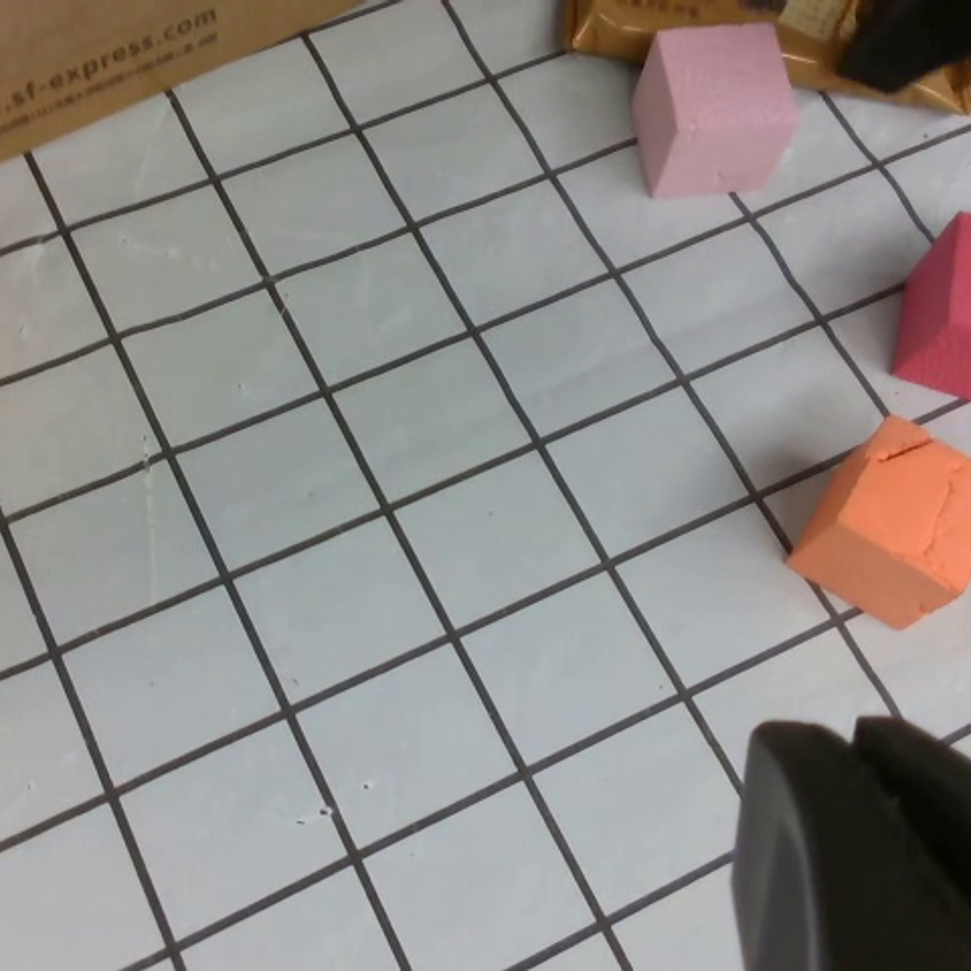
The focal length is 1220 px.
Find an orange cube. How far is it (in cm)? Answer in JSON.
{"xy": [901, 522], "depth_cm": 30.5}
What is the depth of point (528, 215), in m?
0.38
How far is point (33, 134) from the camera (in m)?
0.37
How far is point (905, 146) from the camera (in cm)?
39.4
